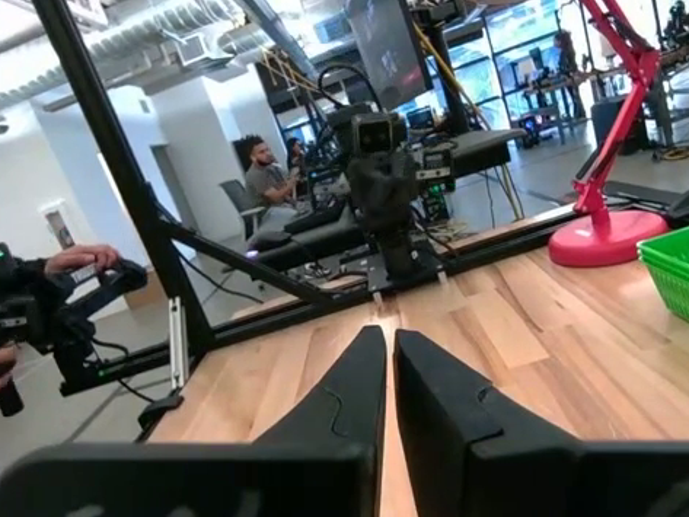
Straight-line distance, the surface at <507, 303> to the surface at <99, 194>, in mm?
roughly 4856 mm
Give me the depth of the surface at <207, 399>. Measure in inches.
roughly 24.6 in
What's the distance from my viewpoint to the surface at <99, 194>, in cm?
roughly 464.8 cm
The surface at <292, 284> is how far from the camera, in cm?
roughly 78.9 cm
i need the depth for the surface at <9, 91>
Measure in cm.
roughly 406.4 cm
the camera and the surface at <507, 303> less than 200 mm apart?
no
